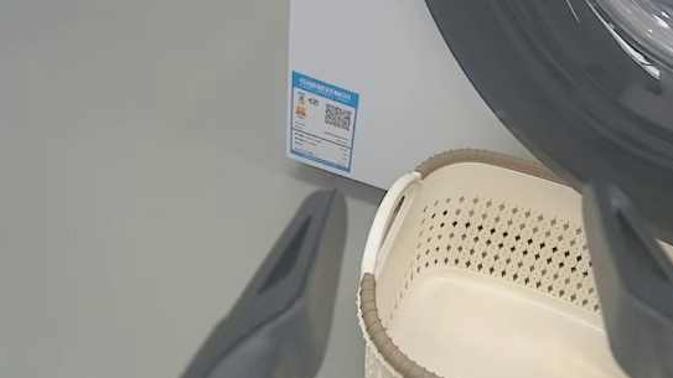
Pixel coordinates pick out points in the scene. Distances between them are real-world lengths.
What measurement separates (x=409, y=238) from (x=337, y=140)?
121mm

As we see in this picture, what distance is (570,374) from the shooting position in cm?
49.6

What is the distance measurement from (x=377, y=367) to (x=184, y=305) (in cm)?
19.2

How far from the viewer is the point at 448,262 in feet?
1.753

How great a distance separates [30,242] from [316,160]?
9.27 inches

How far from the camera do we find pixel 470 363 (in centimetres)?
50.0

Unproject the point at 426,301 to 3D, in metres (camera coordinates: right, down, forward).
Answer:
(0.078, 0.095, 0.531)

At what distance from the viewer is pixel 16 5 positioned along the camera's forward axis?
27.99 inches

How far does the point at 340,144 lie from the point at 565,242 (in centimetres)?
21.3

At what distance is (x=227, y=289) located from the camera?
1.729 feet

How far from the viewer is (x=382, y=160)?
1.799 feet

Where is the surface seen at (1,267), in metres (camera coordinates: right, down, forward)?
(-0.253, 0.057, 0.530)

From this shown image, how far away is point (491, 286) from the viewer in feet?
1.755

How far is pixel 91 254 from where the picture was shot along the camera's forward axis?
539 millimetres

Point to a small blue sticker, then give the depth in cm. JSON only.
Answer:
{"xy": [322, 123], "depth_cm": 54.1}
